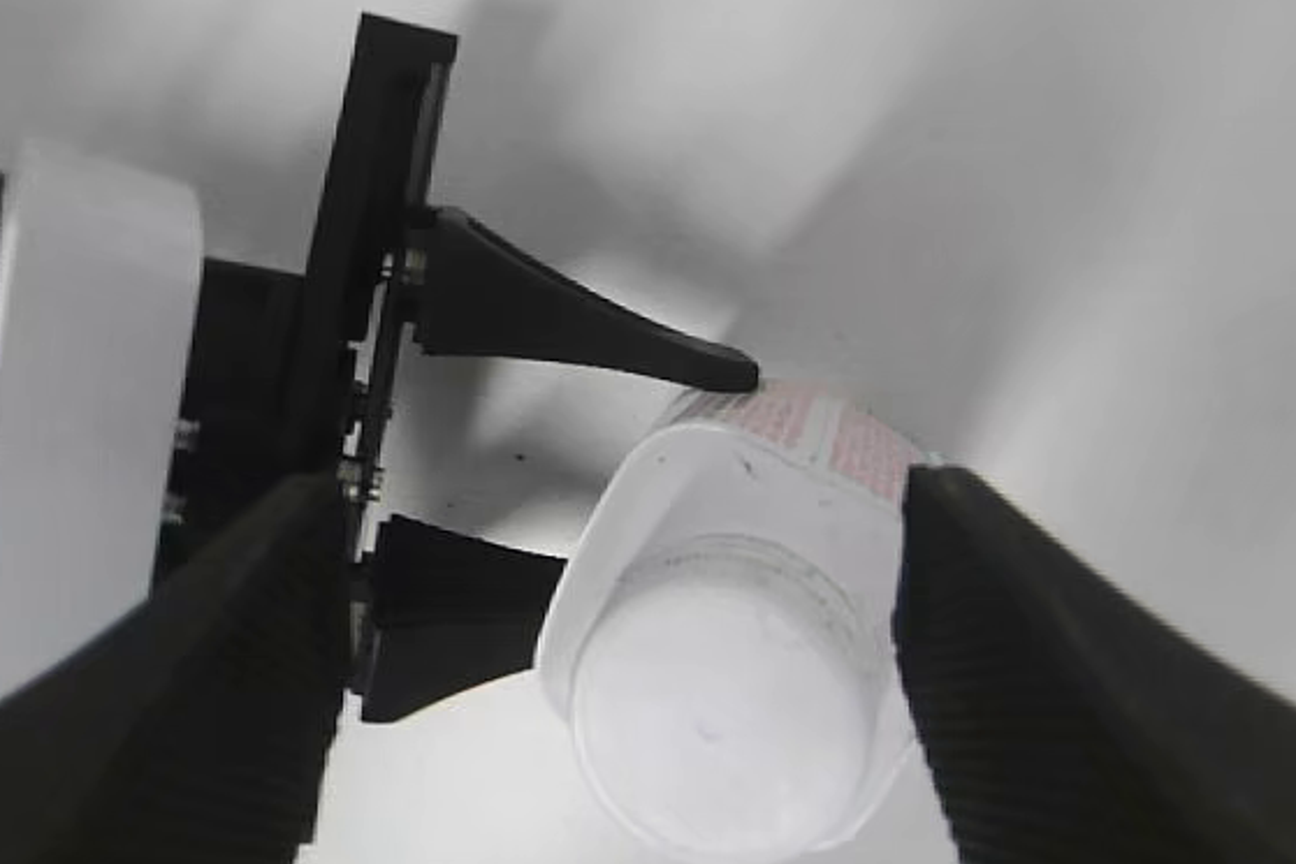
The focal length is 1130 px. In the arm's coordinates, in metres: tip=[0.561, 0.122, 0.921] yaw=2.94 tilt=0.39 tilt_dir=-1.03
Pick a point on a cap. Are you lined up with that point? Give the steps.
Cap: at (715, 719)
Going straight down, the gripper lands at: (711, 442)
Gap right in the picture ~ 0.007 m
Gap up in the picture ~ -0.027 m
Picture right, in the arm's axes = (cos(yaw), sin(yaw)) = (cos(2.94), sin(2.94)) = (-0.980, 0.200)
Picture up, in the arm's axes = (-sin(yaw), cos(yaw)) = (-0.200, -0.980)
Move = gap right * picture right + gap up * picture up = 0.007 * (-0.980, 0.200) + (-0.027) * (-0.200, -0.980) = (-0.001, 0.028) m
Goal = tip + move = (0.561, 0.122) + (-0.001, 0.028) = (0.560, 0.150) m
Distance to move = sqrt((-0.001)**2 + 0.028**2) = 0.028 m
Lined up (within 0.02 m)? 0.028 >= 0.02, so no
